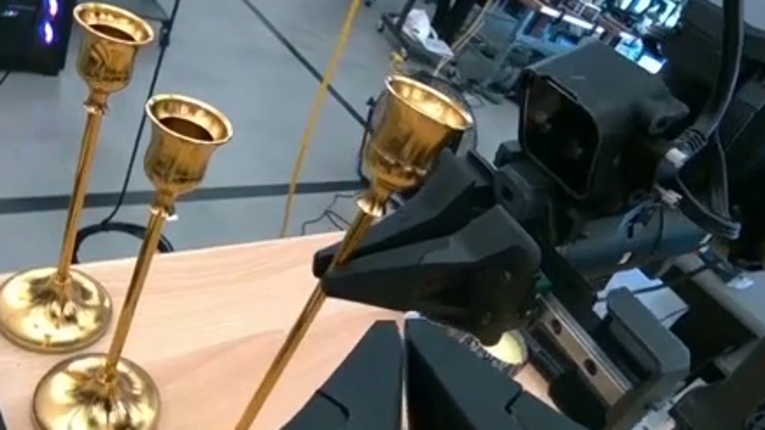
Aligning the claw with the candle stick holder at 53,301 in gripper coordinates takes 0.188 meters left and 0.096 meters down.
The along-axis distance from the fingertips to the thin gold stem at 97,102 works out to 0.179 meters.
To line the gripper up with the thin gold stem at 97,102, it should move 0.129 meters left and 0.026 meters up.
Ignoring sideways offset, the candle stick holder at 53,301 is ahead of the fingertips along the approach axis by 0.212 meters.
